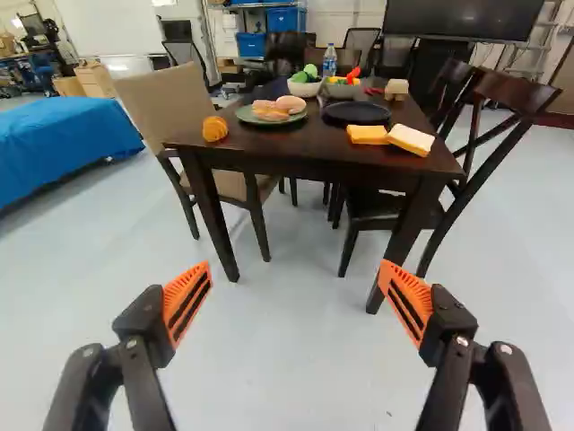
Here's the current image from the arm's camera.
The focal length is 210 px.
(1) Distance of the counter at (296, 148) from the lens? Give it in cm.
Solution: Around 56.9 centimetres.
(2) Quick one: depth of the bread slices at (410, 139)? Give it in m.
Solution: It's about 0.540 metres away.
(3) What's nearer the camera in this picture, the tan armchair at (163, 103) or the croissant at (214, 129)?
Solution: I'd say the croissant.
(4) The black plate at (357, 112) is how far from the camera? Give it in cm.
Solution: Around 78.7 centimetres.
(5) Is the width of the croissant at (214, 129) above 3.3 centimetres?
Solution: Yep.
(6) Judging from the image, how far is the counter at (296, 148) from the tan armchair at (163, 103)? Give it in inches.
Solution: 27.2 inches
